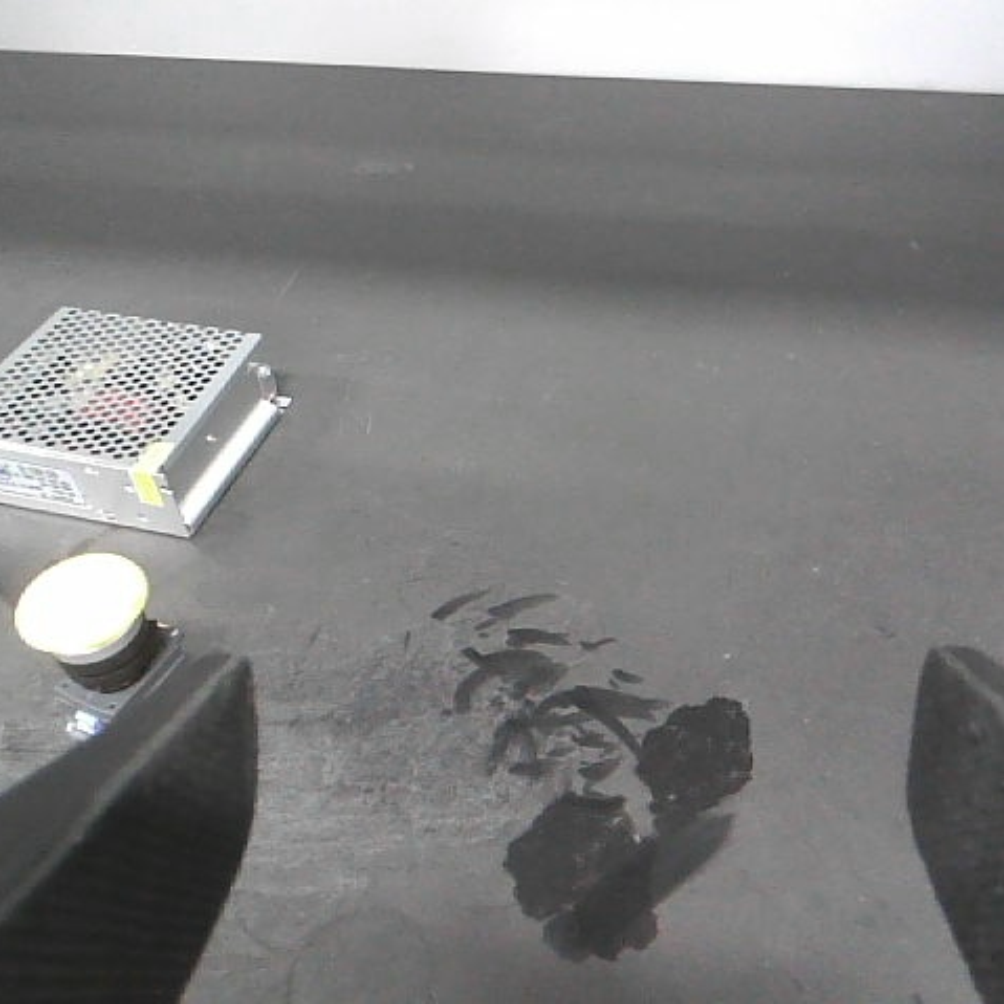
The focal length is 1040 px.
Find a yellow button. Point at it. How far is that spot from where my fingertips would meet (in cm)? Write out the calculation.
Where the fingertips would meet: pixel (589, 725), depth ~ 12.0 cm
Yellow button: pixel (89, 600), depth ~ 33.0 cm
Forward = object depth - fingertip depth = 33.0 - 12.0 = 21.0 cm
Right of the fingertips ~ -15.8 cm
Down from the fingertips ~ 1.2 cm
Straight-line distance = sqrt(forward**2 + right**2 + down**2) = sqrt(21.0**2 + (-15.8)**2 + 1.2**2) = 26.3 cm
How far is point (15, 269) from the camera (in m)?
0.616
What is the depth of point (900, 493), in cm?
46.3
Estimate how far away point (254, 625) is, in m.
0.415
